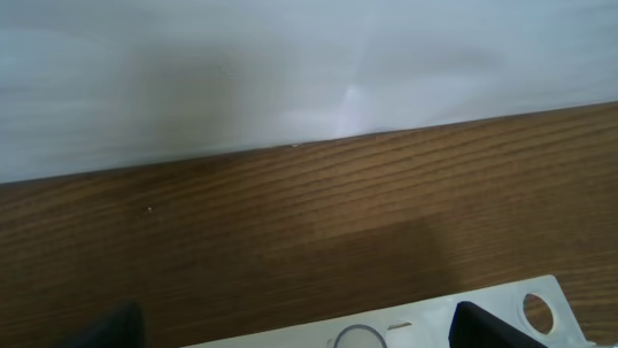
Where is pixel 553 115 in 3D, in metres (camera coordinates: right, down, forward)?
(0.217, -0.052, 0.339)

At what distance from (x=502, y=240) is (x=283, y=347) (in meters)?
0.202

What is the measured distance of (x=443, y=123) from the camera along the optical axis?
31.9 cm

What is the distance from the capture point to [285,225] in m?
0.265

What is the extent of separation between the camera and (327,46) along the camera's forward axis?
21.9 cm

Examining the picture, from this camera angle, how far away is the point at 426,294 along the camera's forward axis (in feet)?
0.825

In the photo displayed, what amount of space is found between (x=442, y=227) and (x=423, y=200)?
0.98 inches

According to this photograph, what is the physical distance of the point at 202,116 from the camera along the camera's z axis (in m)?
0.248

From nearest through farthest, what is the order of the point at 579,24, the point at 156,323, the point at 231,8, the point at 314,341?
the point at 314,341
the point at 231,8
the point at 156,323
the point at 579,24

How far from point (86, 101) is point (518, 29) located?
27.1cm

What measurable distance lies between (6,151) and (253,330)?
0.664ft

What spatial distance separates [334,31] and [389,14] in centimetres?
3.2

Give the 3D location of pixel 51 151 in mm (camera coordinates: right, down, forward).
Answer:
(-178, -16, 248)

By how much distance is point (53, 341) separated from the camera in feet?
0.709

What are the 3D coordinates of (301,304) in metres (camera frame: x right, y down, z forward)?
(-0.005, 0.086, 0.240)

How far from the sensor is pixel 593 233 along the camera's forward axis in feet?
0.939

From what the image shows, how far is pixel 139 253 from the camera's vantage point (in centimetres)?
24.7

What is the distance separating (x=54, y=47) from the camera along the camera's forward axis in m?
0.180

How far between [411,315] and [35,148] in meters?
0.256

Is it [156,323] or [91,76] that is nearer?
[91,76]

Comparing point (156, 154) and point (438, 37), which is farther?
point (156, 154)

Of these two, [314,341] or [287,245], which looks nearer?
[314,341]

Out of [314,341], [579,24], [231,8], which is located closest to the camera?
[314,341]
